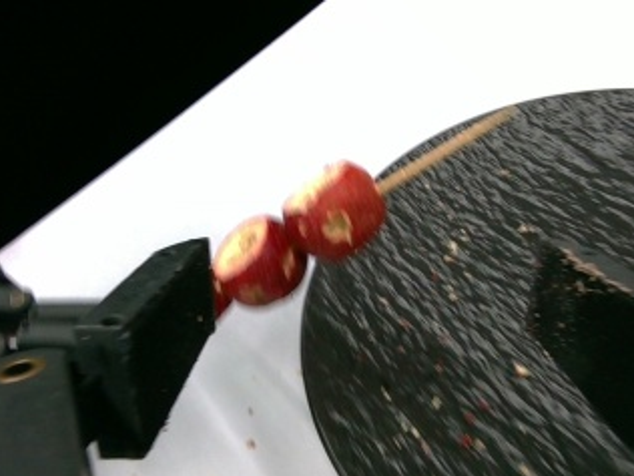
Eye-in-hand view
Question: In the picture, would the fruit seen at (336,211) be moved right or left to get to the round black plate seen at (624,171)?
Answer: Right

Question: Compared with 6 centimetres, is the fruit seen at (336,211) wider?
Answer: No

